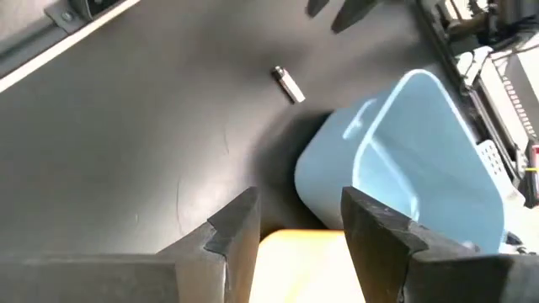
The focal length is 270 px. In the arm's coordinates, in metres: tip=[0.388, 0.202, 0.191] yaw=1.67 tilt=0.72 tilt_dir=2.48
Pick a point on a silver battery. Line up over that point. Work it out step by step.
Silver battery: pixel (281, 75)
Where the gripper would land: (183, 194)
Gap right in the picture ≈ 0.111 m
Gap up in the picture ≈ 0.148 m
Picture right, in the arm's axes = (cos(yaw), sin(yaw)) = (cos(1.67), sin(1.67)) = (-0.099, 0.995)
Picture up, in the arm's axes = (-sin(yaw), cos(yaw)) = (-0.995, -0.099)
Move = gap right × picture right + gap up × picture up = 0.111 × (-0.099, 0.995) + 0.148 × (-0.995, -0.099) = (-0.158, 0.096) m
Goal = tip + move = (0.388, 0.202) + (-0.158, 0.096) = (0.230, 0.298) m
Distance to move = √((-0.158)² + 0.096²) = 0.185 m
Already lined up (within 0.02 m)? 0.185 ≥ 0.02, so no
